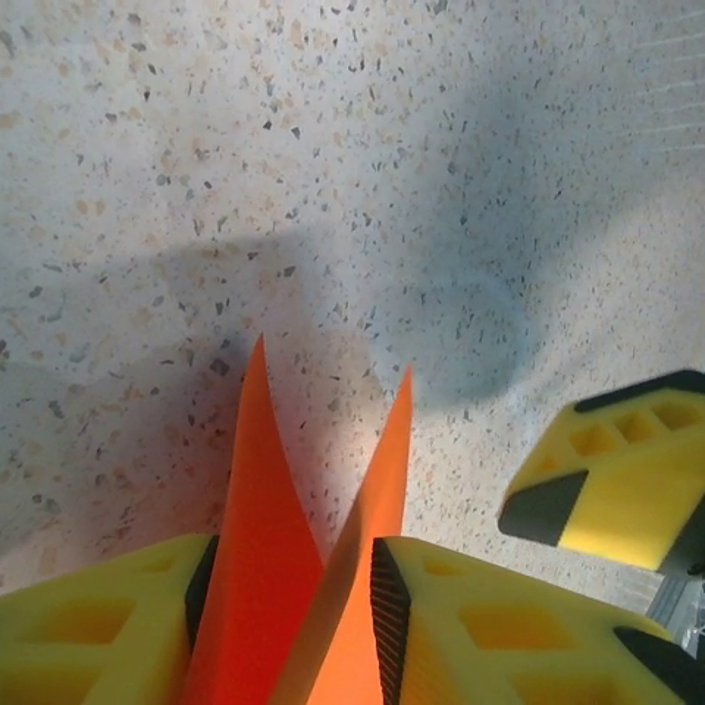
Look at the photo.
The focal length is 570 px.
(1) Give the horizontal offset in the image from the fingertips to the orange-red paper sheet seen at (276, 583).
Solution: Left 0.2 in
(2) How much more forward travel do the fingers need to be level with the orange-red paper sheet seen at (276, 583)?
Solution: 0.9 in
